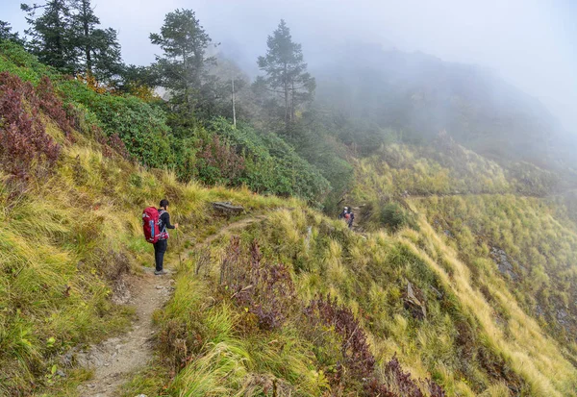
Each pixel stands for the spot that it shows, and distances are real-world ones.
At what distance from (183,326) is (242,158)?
435 inches

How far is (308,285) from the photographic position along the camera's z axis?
771 cm

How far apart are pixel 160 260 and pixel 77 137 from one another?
5.45 meters

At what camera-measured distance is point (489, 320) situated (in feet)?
32.1

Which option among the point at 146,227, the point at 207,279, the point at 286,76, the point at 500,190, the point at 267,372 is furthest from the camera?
the point at 500,190

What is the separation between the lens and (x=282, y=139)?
18.6 meters

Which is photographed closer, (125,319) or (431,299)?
(125,319)

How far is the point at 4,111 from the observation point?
557cm

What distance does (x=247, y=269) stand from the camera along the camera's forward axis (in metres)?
4.86

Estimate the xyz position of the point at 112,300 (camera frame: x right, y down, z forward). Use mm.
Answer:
(-2475, 1430, 4246)

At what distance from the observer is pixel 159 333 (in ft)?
11.5

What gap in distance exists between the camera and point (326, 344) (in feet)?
13.5

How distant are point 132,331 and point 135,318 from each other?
34 cm

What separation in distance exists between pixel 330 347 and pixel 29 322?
132 inches

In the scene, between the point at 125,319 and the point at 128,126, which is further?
the point at 128,126

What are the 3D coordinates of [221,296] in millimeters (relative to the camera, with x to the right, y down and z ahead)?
(-898, 1318, 4066)

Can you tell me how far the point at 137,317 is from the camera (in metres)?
4.12

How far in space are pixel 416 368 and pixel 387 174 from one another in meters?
19.6

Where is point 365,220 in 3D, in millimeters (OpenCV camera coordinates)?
(4244, 1212, 16594)

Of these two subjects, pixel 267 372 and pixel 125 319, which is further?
pixel 125 319

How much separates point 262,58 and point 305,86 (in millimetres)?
3935

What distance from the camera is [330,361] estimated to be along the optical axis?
391 centimetres

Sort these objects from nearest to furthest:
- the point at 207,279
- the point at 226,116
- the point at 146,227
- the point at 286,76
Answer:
1. the point at 207,279
2. the point at 146,227
3. the point at 226,116
4. the point at 286,76
